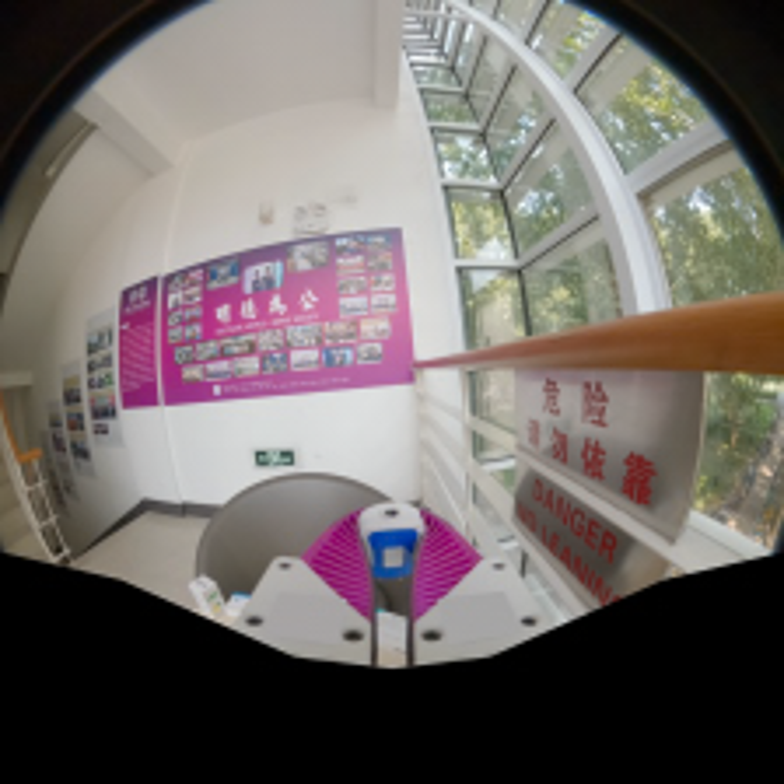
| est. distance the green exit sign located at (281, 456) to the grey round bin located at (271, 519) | 1286 millimeters |
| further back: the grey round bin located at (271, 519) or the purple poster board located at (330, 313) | the purple poster board |
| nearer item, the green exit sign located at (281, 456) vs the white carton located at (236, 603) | the white carton |
